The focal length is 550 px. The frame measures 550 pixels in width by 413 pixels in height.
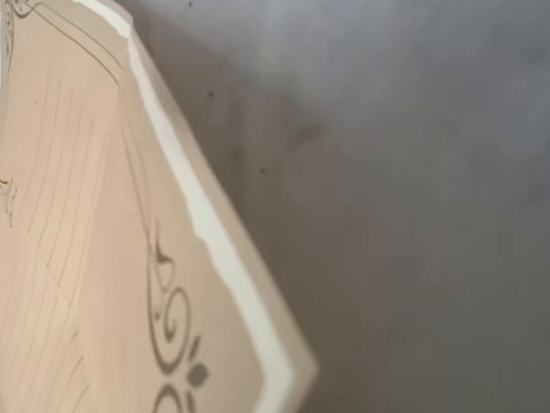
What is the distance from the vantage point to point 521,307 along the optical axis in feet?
0.249

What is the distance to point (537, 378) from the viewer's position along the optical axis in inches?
2.87

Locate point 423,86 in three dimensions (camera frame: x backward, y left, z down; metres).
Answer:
(-0.091, -0.021, -0.016)

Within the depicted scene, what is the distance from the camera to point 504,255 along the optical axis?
0.257ft

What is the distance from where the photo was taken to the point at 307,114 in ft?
0.357

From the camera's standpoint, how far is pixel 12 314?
0.215 metres

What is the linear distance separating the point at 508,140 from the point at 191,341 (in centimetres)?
5.5

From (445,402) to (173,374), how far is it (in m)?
0.046

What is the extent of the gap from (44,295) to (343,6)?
5.63 inches

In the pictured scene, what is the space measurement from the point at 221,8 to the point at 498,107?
7.4 cm

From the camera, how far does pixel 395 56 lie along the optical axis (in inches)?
3.78

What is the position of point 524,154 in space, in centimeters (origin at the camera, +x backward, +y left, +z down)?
(-7.9, -3.0, -0.6)

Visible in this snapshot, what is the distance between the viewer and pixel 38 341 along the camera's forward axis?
19.2cm

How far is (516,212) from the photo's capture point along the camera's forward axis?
7.8 cm

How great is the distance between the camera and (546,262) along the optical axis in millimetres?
75

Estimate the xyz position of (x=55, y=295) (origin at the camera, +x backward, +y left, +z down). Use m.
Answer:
(-0.185, 0.079, 0.030)
